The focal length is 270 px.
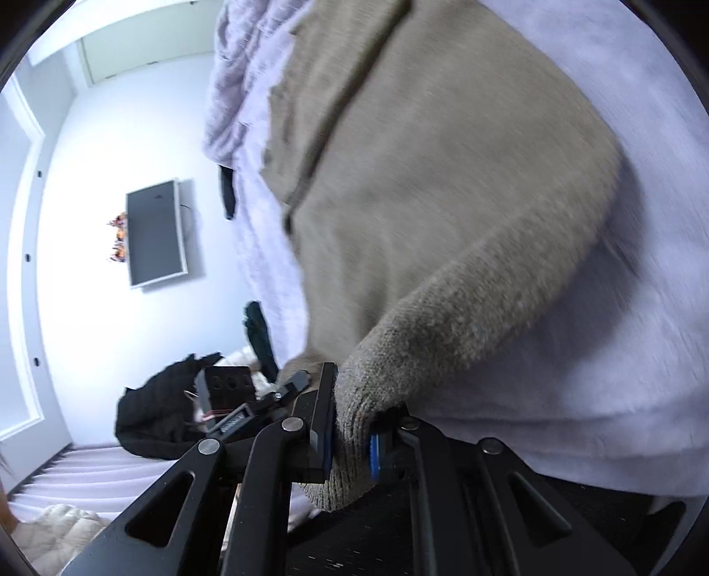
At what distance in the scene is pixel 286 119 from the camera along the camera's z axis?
0.290 metres

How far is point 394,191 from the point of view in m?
0.157

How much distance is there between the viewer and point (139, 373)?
1.295 m

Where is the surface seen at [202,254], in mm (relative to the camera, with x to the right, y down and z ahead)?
(-923, -299, 1548)

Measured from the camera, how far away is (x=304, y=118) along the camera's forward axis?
0.241 meters

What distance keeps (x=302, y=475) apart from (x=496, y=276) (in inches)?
3.44

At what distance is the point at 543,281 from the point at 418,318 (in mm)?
48

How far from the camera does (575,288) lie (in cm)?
7.9

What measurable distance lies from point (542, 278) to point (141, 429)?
5.423 feet

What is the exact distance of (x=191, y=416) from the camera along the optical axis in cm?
112.7

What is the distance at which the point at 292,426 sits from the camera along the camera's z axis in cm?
7.8

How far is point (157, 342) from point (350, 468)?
1755 millimetres

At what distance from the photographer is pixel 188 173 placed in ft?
5.039

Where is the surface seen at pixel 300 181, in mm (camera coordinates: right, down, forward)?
(-51, -133, 278)

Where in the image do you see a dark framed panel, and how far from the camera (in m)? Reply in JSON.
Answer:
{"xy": [154, 231], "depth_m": 1.394}

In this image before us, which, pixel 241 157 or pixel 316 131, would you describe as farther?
pixel 241 157

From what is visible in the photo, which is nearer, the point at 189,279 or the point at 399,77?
the point at 399,77

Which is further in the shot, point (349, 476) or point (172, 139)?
point (172, 139)
